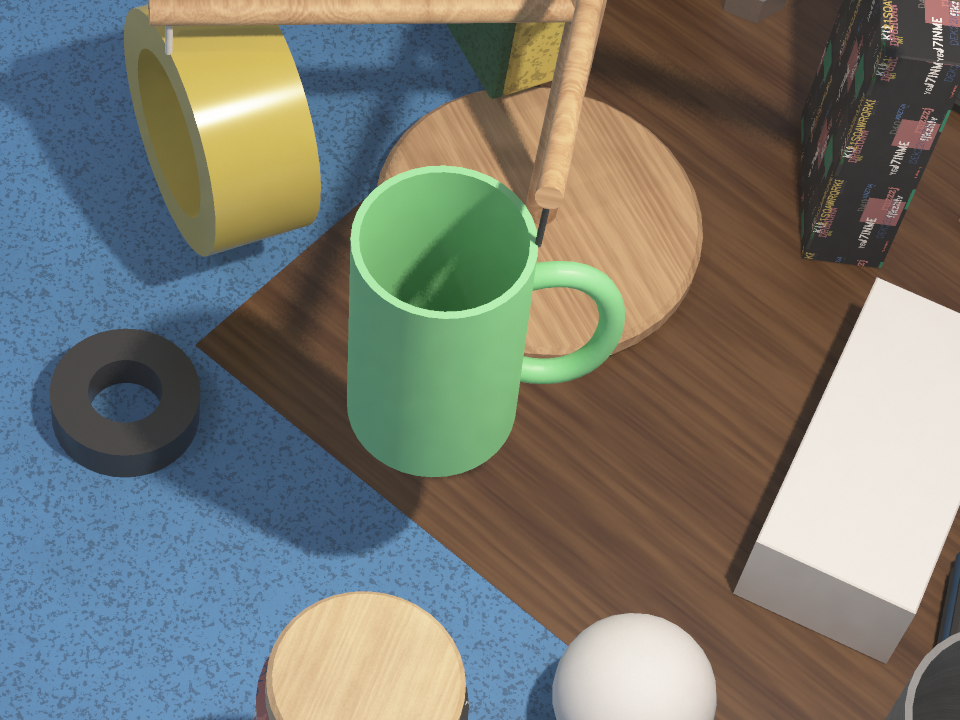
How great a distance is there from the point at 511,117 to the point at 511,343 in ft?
0.974

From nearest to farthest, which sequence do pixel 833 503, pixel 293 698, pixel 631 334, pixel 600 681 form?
pixel 293 698
pixel 600 681
pixel 833 503
pixel 631 334

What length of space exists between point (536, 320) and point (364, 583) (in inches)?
5.96

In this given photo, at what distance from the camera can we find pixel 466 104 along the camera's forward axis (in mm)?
1144

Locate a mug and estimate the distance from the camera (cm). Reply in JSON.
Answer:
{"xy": [453, 361], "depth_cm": 85.5}

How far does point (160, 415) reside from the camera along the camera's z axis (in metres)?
1.026

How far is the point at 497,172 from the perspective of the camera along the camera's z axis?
1124 millimetres

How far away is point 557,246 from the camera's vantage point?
3.624 ft

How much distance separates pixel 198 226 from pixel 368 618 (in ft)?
0.816

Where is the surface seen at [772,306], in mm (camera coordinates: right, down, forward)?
(138, -25, 1117)

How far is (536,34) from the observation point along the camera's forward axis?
1096 mm

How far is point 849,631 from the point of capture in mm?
1013

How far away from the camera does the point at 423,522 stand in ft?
3.391

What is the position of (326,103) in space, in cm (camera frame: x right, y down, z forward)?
(-7.5, -12.5, 115.3)

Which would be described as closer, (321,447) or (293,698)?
(293,698)

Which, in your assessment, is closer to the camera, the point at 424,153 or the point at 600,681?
the point at 600,681

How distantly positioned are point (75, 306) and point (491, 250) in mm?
259

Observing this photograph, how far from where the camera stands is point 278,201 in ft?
3.299
